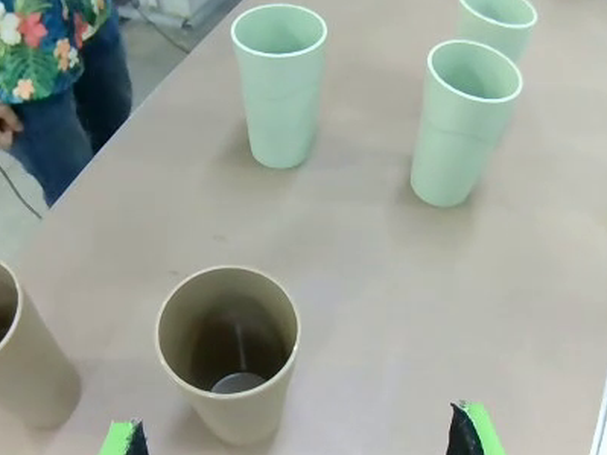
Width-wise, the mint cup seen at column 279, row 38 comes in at 2.9 in.
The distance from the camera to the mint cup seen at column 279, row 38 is 20.4 in.
